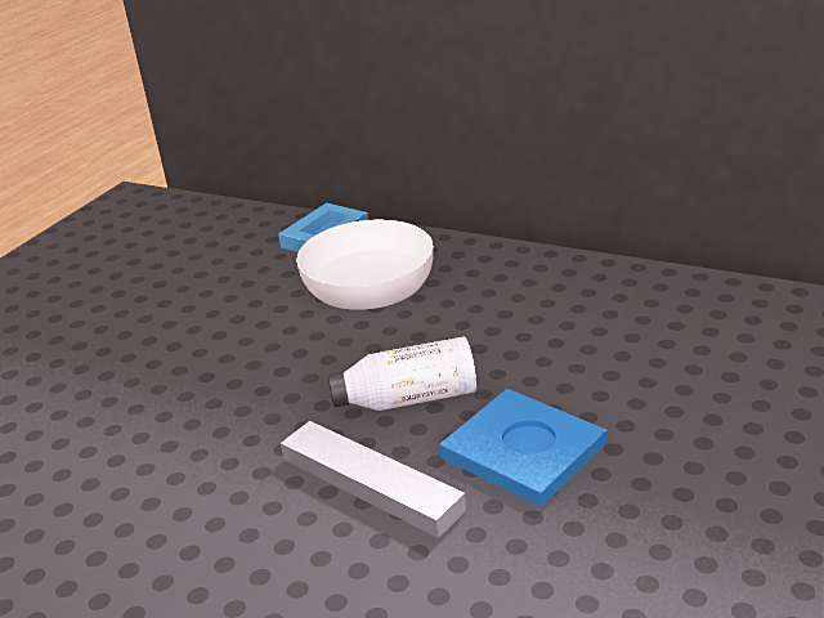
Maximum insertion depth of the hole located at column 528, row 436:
0.6 centimeters
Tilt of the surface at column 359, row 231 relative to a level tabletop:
81 degrees
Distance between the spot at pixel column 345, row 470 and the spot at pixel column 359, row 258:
37.7 centimeters
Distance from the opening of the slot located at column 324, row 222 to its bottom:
1.4 centimeters
